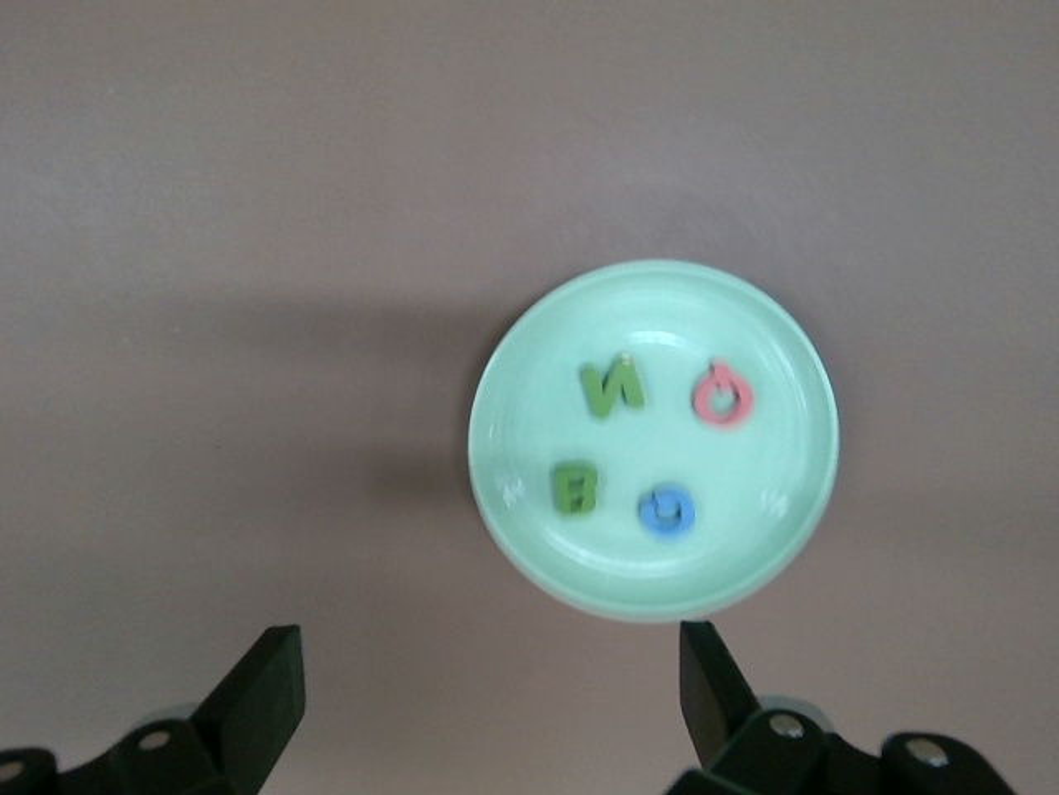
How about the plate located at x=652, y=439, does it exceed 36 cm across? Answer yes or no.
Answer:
No.
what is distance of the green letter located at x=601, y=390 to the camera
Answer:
Roughly 35.8 cm.
